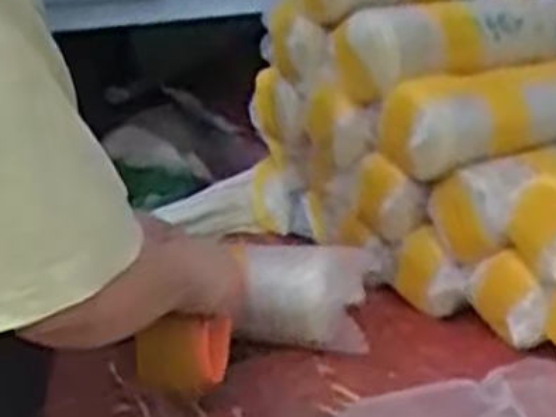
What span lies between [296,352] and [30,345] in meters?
0.425

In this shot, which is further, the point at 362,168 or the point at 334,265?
the point at 362,168

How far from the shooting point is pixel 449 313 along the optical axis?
1.054m

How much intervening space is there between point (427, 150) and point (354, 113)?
0.102m

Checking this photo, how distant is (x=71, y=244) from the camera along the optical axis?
57.3 centimetres

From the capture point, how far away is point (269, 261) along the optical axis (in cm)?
99.1

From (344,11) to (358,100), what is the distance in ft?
0.320

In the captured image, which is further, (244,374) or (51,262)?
(244,374)

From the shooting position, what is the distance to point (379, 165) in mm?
1071

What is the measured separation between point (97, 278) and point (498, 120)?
1.847 ft

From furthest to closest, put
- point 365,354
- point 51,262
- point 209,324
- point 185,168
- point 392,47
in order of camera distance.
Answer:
1. point 185,168
2. point 392,47
3. point 365,354
4. point 209,324
5. point 51,262

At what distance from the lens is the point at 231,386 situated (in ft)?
3.042

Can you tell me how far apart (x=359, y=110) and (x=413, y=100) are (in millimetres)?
54

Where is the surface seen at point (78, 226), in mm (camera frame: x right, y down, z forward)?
(-107, 9, 578)

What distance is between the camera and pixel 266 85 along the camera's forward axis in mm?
1246

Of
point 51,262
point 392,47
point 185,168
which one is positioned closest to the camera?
point 51,262

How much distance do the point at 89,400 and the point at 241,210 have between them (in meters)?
0.505

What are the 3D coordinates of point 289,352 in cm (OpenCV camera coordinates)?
(1.0, 13.1, 97.6)

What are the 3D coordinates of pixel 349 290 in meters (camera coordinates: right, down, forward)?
(0.067, 0.077, 1.000)

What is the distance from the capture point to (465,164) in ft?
3.462

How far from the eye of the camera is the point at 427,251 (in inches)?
42.26

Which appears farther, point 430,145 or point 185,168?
point 185,168

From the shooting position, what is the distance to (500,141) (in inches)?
41.54
